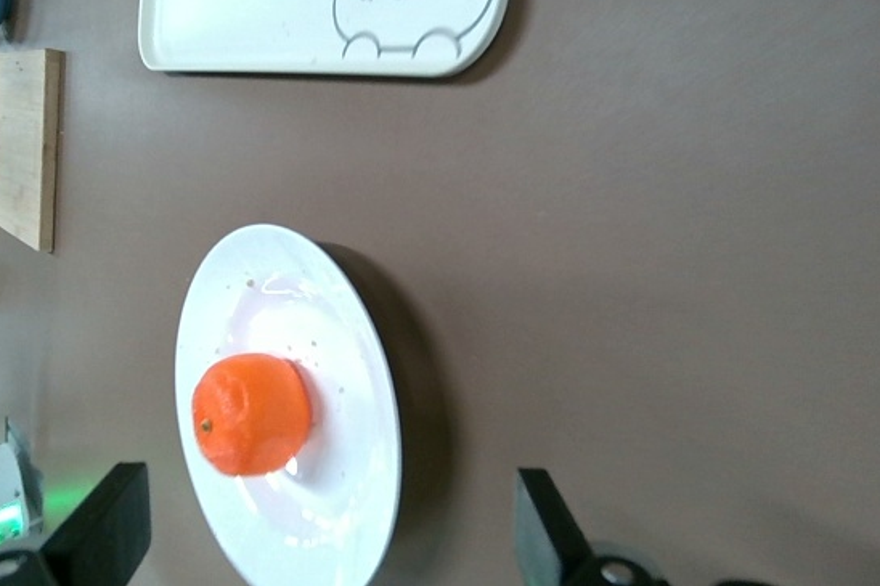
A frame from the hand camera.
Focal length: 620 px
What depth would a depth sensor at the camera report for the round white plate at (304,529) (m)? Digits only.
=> 0.380
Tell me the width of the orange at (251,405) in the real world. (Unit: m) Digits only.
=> 0.069
